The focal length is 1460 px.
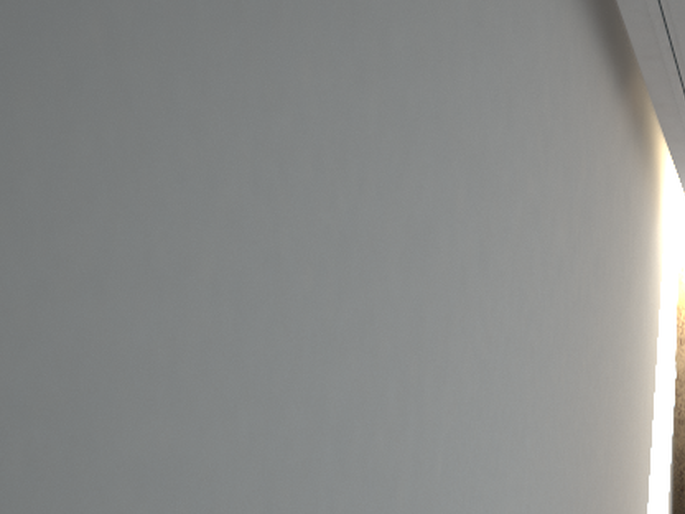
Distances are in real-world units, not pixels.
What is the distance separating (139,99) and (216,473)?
90 centimetres

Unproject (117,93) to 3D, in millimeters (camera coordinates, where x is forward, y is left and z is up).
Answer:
(2953, 436, 316)

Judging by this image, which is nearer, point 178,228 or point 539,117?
point 178,228

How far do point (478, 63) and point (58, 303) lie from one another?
3.23 meters

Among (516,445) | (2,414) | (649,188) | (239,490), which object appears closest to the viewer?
(2,414)

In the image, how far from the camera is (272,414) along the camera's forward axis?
3.72 metres

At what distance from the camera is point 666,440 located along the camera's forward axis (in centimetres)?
1248

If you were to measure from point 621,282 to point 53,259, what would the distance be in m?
7.06

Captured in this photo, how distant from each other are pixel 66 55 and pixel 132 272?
472 mm

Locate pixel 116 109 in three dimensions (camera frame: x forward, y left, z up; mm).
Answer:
(2948, 439, 284)

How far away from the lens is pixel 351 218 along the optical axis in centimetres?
429

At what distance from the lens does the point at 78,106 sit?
9.22 ft

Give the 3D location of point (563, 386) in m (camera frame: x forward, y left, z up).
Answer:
(7.54, -1.16, -0.67)

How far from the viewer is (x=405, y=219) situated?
4.80 m

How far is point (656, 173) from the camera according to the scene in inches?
429

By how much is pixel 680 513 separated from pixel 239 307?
9.91 m

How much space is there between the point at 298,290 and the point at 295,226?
0.56ft

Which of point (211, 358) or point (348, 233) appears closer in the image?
point (211, 358)

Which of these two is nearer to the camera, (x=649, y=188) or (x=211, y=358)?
(x=211, y=358)

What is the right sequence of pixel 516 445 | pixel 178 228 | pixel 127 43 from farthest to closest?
pixel 516 445, pixel 178 228, pixel 127 43

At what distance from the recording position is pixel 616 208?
9.09 meters

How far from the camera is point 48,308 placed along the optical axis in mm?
2705

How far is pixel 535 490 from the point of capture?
272 inches
